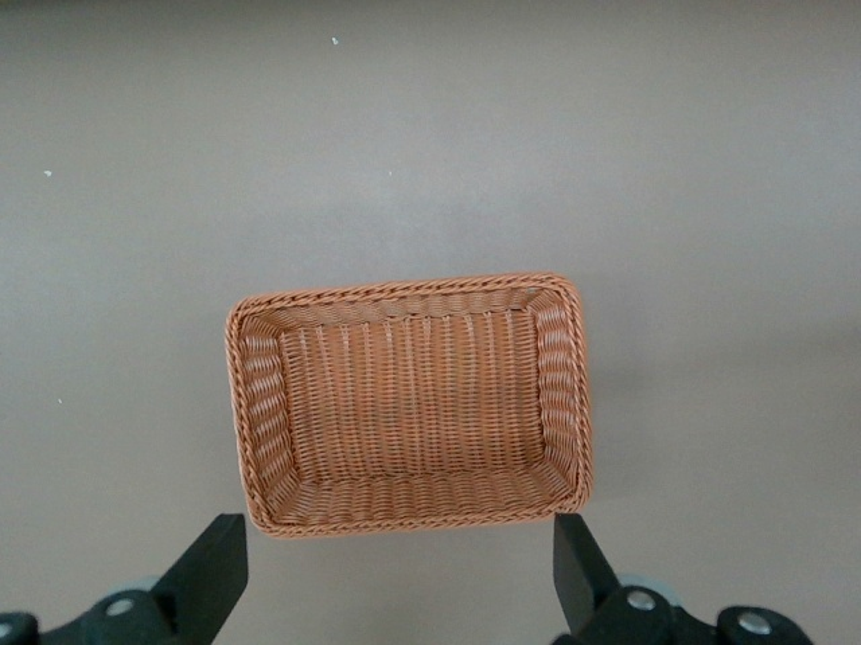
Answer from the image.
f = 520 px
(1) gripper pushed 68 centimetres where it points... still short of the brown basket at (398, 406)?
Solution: no
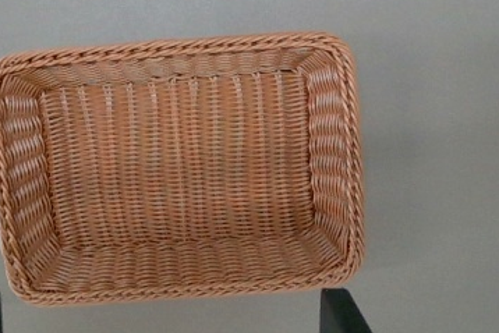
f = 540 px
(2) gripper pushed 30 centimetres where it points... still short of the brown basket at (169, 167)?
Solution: yes
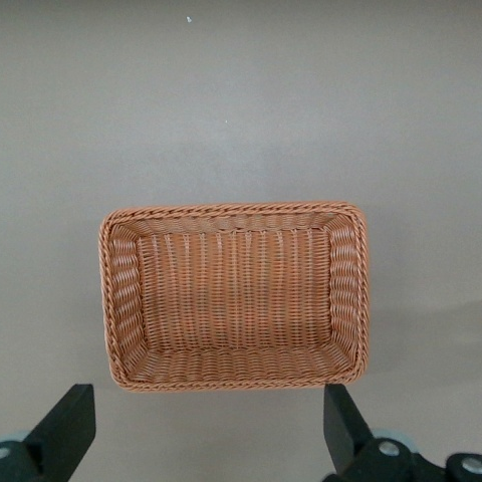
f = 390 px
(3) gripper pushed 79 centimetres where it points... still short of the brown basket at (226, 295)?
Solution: no
